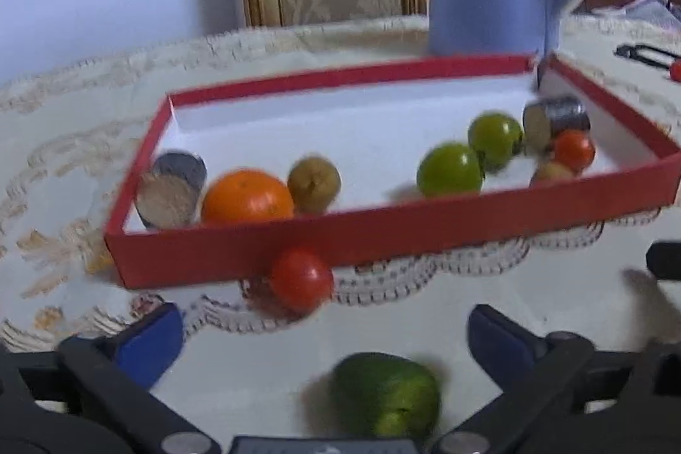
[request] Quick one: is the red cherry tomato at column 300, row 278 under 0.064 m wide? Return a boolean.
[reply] true
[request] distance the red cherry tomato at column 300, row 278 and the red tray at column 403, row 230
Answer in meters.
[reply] about 0.051 m
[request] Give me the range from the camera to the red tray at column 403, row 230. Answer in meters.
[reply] about 0.206 m
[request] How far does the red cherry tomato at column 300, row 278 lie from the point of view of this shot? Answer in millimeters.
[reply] about 187 mm
